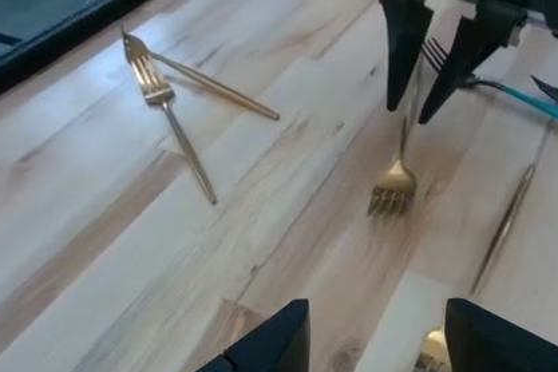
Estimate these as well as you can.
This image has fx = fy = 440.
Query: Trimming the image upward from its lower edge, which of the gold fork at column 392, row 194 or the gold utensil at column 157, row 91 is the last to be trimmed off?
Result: the gold utensil
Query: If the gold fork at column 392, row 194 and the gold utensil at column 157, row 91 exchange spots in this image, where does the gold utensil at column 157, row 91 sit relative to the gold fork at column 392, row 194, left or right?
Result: right
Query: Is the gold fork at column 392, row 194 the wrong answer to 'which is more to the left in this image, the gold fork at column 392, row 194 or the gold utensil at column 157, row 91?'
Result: yes
